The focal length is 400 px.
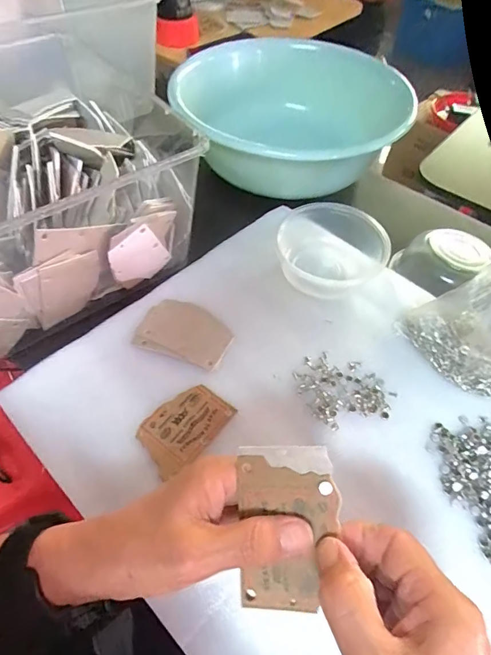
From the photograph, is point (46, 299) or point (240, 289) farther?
point (240, 289)

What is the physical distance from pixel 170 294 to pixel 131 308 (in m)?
0.04

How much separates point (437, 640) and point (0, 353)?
1.221 feet

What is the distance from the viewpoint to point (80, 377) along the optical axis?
0.36 meters

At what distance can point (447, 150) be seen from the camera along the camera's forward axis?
0.70 m

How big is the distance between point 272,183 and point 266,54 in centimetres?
21.5

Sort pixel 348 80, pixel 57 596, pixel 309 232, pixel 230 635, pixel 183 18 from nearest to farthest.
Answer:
pixel 57 596
pixel 230 635
pixel 309 232
pixel 348 80
pixel 183 18

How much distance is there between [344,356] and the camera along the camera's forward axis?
0.37m

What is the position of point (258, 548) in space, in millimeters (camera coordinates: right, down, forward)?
(7, 112, 204)

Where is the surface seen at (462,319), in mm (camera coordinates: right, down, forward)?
(191, -7, 355)

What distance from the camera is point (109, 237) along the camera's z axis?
1.144 ft

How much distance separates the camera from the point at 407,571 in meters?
0.20

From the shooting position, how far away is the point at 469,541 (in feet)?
0.94

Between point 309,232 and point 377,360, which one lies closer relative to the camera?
point 377,360

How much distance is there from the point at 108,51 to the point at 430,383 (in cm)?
56.0

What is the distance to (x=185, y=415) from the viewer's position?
0.33 meters

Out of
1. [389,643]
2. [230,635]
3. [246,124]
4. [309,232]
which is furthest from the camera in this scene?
[246,124]

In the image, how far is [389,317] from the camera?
1.307 ft

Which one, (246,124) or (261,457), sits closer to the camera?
(261,457)

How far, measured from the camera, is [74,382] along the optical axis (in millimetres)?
356

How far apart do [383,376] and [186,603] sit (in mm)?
235

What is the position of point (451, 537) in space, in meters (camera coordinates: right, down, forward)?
(0.147, 0.151, 0.288)

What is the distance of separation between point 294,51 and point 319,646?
0.67m
